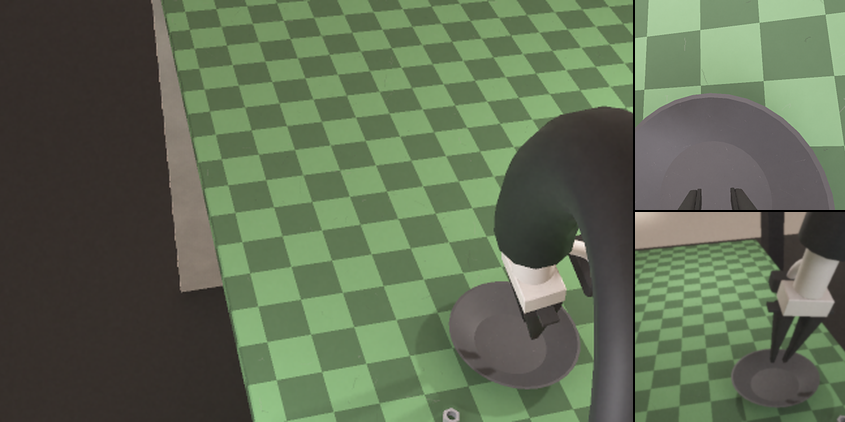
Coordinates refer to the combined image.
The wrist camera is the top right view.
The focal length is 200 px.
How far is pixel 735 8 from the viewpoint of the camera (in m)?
0.178

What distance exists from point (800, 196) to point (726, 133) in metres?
0.061

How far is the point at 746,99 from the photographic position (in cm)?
13.7

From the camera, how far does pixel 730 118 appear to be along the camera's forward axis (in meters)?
0.145

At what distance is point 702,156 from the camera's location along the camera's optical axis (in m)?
0.152

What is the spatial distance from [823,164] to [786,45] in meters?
0.093

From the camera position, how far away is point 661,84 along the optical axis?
16.9cm

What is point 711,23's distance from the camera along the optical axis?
6.96 inches

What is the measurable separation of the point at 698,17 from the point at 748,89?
0.080 m

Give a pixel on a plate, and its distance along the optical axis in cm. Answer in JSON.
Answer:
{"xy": [716, 159], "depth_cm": 15.1}

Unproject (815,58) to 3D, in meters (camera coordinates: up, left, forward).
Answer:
(0.036, -0.057, 0.166)

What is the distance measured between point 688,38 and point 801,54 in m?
0.095

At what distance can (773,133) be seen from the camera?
138 mm

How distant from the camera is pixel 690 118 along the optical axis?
0.145 m

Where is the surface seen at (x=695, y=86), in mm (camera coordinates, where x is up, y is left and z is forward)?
(15, 37, 167)
